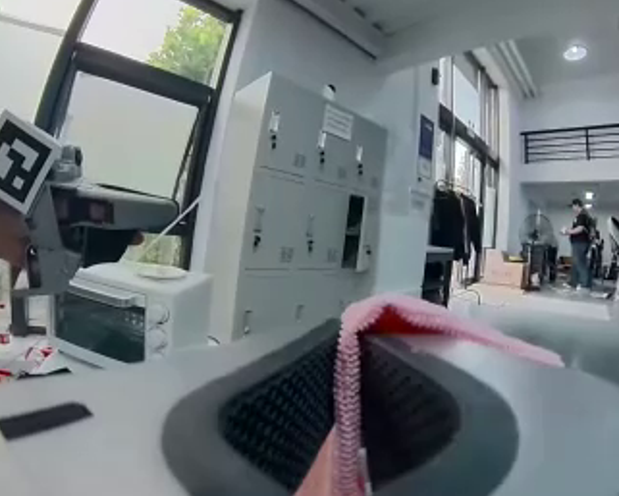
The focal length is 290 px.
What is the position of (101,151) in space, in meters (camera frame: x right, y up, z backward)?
(-1.231, 0.496, -1.476)

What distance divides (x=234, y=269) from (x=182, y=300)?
0.544 metres

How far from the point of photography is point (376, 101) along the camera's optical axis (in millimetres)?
2244

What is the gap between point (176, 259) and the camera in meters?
1.843

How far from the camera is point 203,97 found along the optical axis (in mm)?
1638

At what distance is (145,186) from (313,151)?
1098 mm

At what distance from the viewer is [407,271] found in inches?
76.67

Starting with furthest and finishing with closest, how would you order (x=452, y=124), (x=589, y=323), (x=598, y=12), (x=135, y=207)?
(x=452, y=124) > (x=589, y=323) > (x=598, y=12) > (x=135, y=207)

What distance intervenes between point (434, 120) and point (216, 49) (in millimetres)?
2412

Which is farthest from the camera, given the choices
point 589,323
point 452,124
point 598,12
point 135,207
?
point 452,124

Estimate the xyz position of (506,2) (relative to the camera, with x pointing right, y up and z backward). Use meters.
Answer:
(1.286, 1.568, -1.204)

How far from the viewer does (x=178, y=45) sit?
1510 millimetres

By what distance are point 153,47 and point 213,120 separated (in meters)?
0.604

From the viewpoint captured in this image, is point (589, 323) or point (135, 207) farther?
point (589, 323)

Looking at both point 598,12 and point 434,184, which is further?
point 434,184

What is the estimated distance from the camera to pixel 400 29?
191.0 centimetres

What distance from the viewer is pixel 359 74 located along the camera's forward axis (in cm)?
207.4

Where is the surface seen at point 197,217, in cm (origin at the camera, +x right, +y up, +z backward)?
(-67.7, 16.9, -173.1)

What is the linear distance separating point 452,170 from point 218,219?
3628mm

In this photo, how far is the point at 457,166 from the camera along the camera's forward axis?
3.974 meters

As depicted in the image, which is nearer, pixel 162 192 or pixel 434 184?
pixel 162 192

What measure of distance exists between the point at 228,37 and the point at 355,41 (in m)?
1.013

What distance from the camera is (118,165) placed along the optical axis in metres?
1.559
